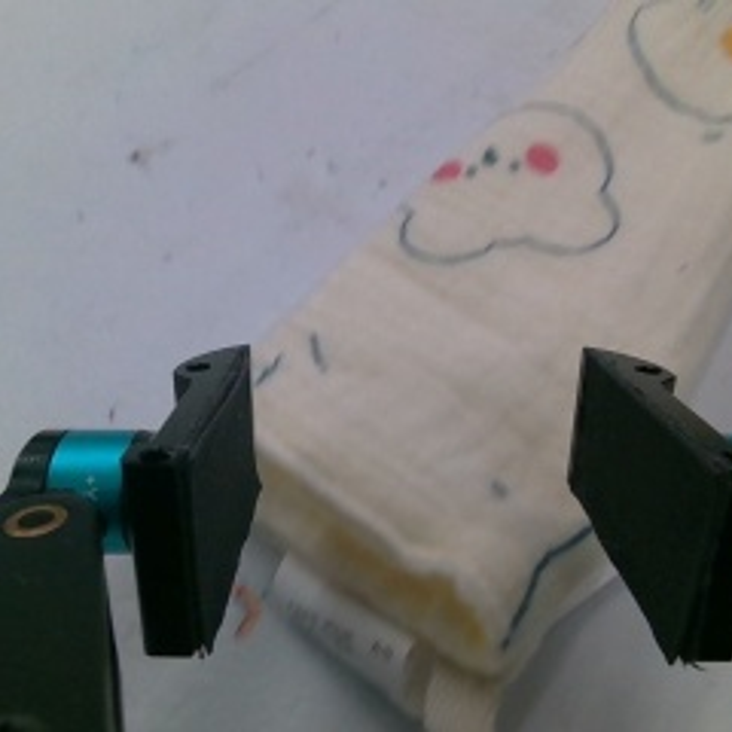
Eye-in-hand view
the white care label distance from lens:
11.3 centimeters
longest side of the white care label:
2.8 centimeters
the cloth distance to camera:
16.2 centimeters
